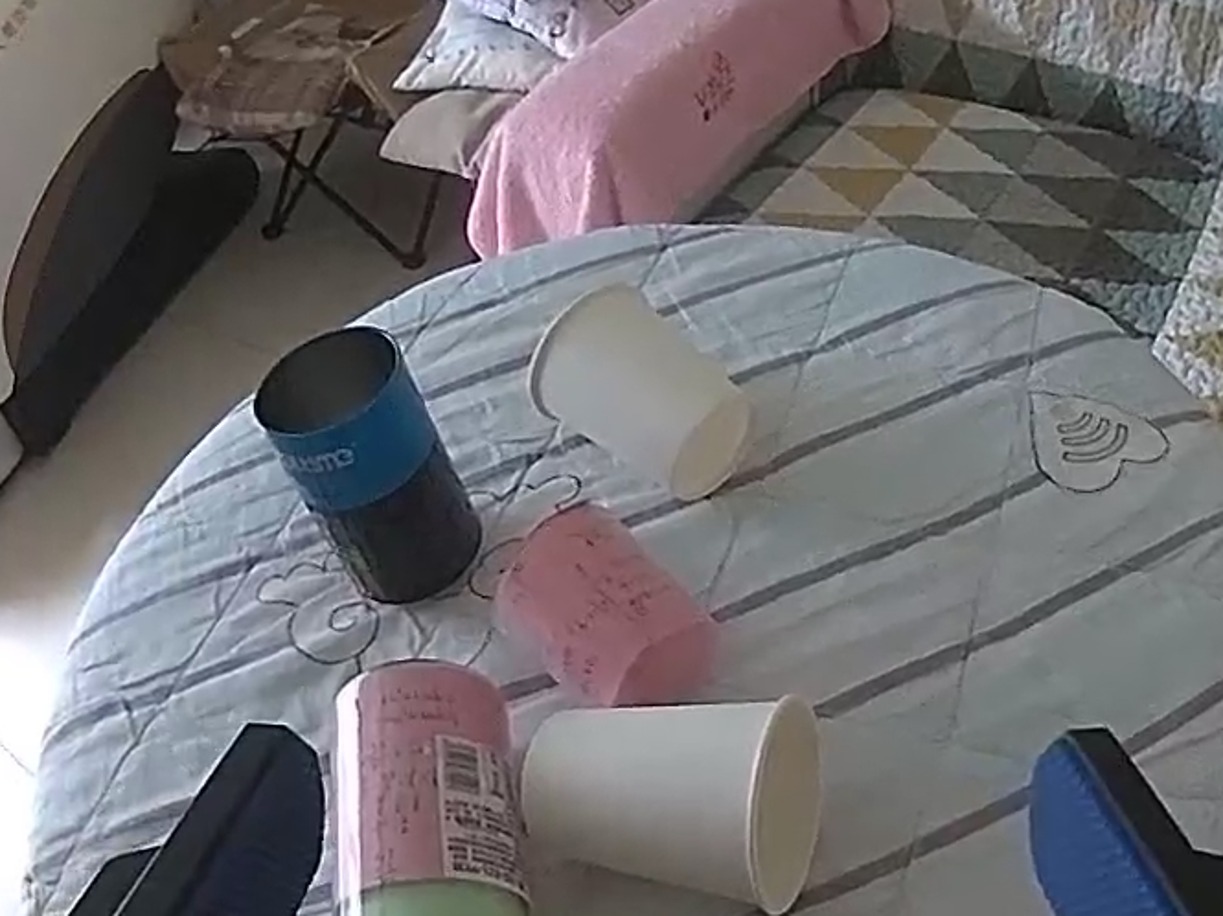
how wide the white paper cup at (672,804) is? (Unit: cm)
5.9 cm.
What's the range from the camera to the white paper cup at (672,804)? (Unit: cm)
34.3 cm.
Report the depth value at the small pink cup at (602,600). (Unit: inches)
15.9 in.
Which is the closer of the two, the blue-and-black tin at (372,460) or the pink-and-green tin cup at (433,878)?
The pink-and-green tin cup.
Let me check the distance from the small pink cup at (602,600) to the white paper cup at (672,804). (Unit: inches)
3.4 in.
